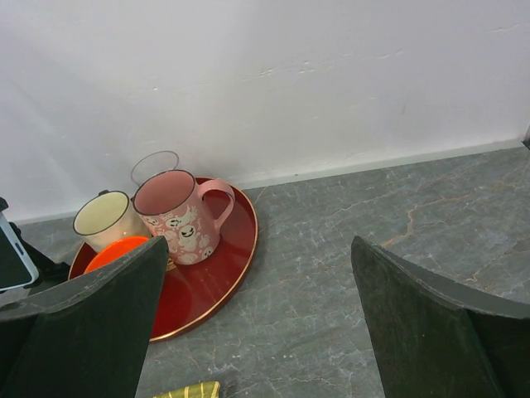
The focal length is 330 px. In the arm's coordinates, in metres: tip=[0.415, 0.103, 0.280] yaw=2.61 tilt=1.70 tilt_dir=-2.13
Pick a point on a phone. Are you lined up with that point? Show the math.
Phone: pixel (19, 273)
Going straight down, the gripper lands: below the picture
Gap right in the picture ≈ -0.380 m
Gap up in the picture ≈ 0.164 m
Picture right, in the arm's axes = (cos(yaw), sin(yaw)) = (cos(2.61), sin(2.61)) = (-0.862, 0.507)
Picture up, in the arm's axes = (-sin(yaw), cos(yaw)) = (-0.507, -0.862)
Move = gap right · picture right + gap up · picture up = -0.380 · (-0.862, 0.507) + 0.164 · (-0.507, -0.862) = (0.244, -0.334) m
New position = tip + move = (0.415, 0.103) + (0.244, -0.334) = (0.659, -0.231) m
Length of the move = √(0.244² + (-0.334)²) = 0.414 m
Lined up (within 0.02 m)? 0.414 ≥ 0.02, so no
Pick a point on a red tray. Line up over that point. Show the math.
Red tray: pixel (195, 290)
Going straight down, the gripper lands: below the picture
Gap right in the picture ≈ -0.150 m
Gap up in the picture ≈ 0.152 m
Picture right, in the arm's axes = (cos(yaw), sin(yaw)) = (cos(2.61), sin(2.61)) = (-0.862, 0.507)
Picture up, in the arm's axes = (-sin(yaw), cos(yaw)) = (-0.507, -0.862)
Move = gap right · picture right + gap up · picture up = -0.150 · (-0.862, 0.507) + 0.152 · (-0.507, -0.862) = (0.052, -0.207) m
New position = tip + move = (0.415, 0.103) + (0.052, -0.207) = (0.467, -0.104) m
Length of the move = √(0.052² + (-0.207)²) = 0.213 m
Already lined up (within 0.02 m)? 0.213 ≥ 0.02, so no
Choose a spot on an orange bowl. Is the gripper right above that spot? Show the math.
Orange bowl: pixel (122, 246)
Going straight down, the gripper lands: below the picture
Gap right in the picture ≈ -0.251 m
Gap up in the picture ≈ 0.206 m
Picture right, in the arm's axes = (cos(yaw), sin(yaw)) = (cos(2.61), sin(2.61)) = (-0.862, 0.507)
Picture up, in the arm's axes = (-sin(yaw), cos(yaw)) = (-0.507, -0.862)
Move = gap right · picture right + gap up · picture up = -0.251 · (-0.862, 0.507) + 0.206 · (-0.507, -0.862) = (0.112, -0.305) m
New position = tip + move = (0.415, 0.103) + (0.112, -0.305) = (0.527, -0.202) m
Length of the move = √(0.112² + (-0.305)²) = 0.325 m
Lined up (within 0.02 m)? 0.325 ≥ 0.02, so no
